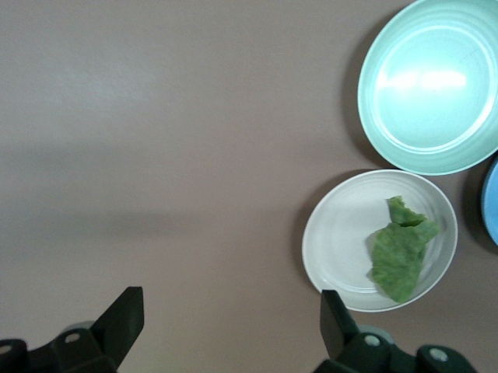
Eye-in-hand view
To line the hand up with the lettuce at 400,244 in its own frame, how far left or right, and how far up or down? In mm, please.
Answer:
Right by 202 mm and down by 28 mm.
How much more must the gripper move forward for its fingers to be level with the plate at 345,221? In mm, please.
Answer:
Approximately 237 mm.
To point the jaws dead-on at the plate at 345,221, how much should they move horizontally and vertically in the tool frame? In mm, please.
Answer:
Right by 134 mm and up by 0 mm.
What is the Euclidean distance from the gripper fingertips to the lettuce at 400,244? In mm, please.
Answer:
Approximately 301 mm.
